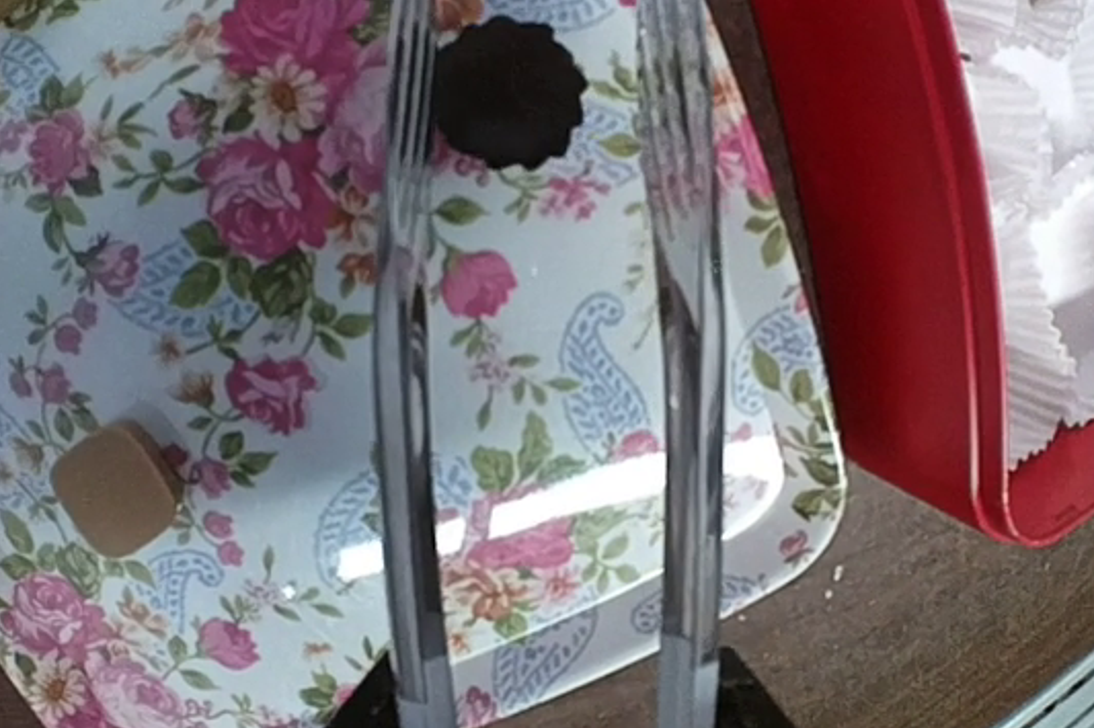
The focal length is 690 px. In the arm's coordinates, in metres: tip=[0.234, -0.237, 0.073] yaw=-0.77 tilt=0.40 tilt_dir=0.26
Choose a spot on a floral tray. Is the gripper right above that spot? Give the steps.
Floral tray: at (126, 230)
Going straight down, the gripper lands at: (501, 531)
Gap right in the image ≈ -0.081 m
Gap up in the image ≈ 0.069 m
Image right, in the arm's axes = (cos(yaw), sin(yaw)) = (cos(-0.77), sin(-0.77)) = (0.718, -0.696)
Image up, in the arm's axes = (-sin(yaw), cos(yaw)) = (0.696, 0.718)
Move = gap right · image right + gap up · image up = -0.081 · (0.718, -0.696) + 0.069 · (0.696, 0.718) = (-0.010, 0.106) m
Goal = tip + move = (0.234, -0.237) + (-0.010, 0.106) = (0.224, -0.131) m
Distance to move = √((-0.010)² + 0.106²) = 0.106 m
Lined up (within 0.02 m)? 0.106 ≥ 0.02, so no
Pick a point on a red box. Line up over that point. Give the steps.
Red box: at (854, 27)
Going straight down, the gripper lands at: (501, 531)
Gap right in the image ≈ 0.066 m
Gap up in the image ≈ 0.109 m
Image right, in the arm's axes = (cos(yaw), sin(yaw)) = (cos(-0.77), sin(-0.77)) = (0.718, -0.696)
Image up, in the arm's axes = (-sin(yaw), cos(yaw)) = (0.696, 0.718)
Move = gap right · image right + gap up · image up = 0.066 · (0.718, -0.696) + 0.109 · (0.696, 0.718) = (0.123, 0.032) m
Goal = tip + move = (0.234, -0.237) + (0.123, 0.032) = (0.357, -0.205) m
Distance to move = √(0.123² + 0.032²) = 0.127 m
Lined up before the move (within 0.02 m)? 0.127 ≥ 0.02, so no
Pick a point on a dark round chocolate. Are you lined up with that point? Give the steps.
Dark round chocolate: at (508, 87)
Going straight down, the gripper lands at: (501, 531)
Gap right in the image ≈ -0.001 m
Gap up in the image ≈ 0.093 m
Image right, in the arm's axes = (cos(yaw), sin(yaw)) = (cos(-0.77), sin(-0.77)) = (0.718, -0.696)
Image up, in the arm's axes = (-sin(yaw), cos(yaw)) = (0.696, 0.718)
Move = gap right · image right + gap up · image up = -0.001 · (0.718, -0.696) + 0.093 · (0.696, 0.718) = (0.064, 0.067) m
Goal = tip + move = (0.234, -0.237) + (0.064, 0.067) = (0.298, -0.170) m
Distance to move = √(0.064² + 0.067²) = 0.093 m
Lined up (within 0.02 m)? 0.093 ≥ 0.02, so no
